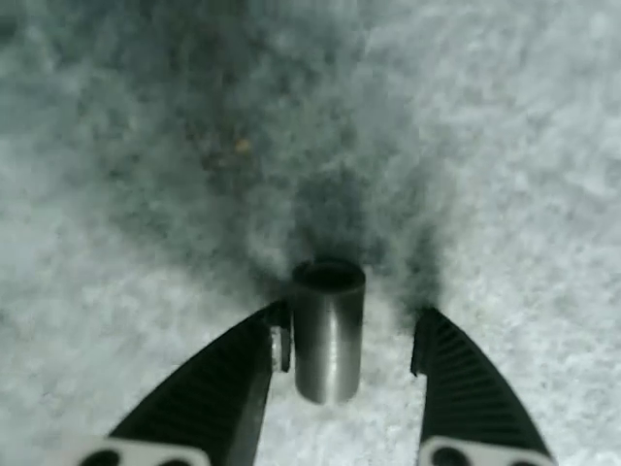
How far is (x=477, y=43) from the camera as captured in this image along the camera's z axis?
0.09 m

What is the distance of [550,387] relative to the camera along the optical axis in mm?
125

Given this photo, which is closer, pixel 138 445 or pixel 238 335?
pixel 138 445

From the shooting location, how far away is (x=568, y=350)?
120 millimetres

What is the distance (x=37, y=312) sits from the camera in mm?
123

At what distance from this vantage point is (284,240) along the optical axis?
11.0 centimetres

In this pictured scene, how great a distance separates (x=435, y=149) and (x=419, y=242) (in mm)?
23

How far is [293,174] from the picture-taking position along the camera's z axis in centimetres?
10.3

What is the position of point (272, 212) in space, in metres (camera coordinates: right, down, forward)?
(-0.012, -0.005, 0.107)

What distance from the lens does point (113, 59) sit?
0.10 metres

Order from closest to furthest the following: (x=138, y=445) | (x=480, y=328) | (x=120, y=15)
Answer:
(x=138, y=445), (x=120, y=15), (x=480, y=328)

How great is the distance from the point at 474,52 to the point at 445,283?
0.06 m

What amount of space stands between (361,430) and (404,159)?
0.09 metres

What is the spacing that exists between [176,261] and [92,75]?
47 millimetres

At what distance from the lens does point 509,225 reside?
106 mm

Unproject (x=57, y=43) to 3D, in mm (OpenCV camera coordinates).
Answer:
(-57, -41, 94)

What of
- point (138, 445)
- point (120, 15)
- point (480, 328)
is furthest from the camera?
point (480, 328)

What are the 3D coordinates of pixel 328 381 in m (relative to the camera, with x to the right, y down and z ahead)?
(0.001, 0.038, 0.113)

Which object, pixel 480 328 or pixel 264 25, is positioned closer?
pixel 264 25

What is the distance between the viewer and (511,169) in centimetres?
10.1

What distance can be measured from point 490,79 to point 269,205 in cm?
5.7

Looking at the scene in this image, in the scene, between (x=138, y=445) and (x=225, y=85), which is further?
(x=225, y=85)

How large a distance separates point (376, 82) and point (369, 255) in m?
0.04
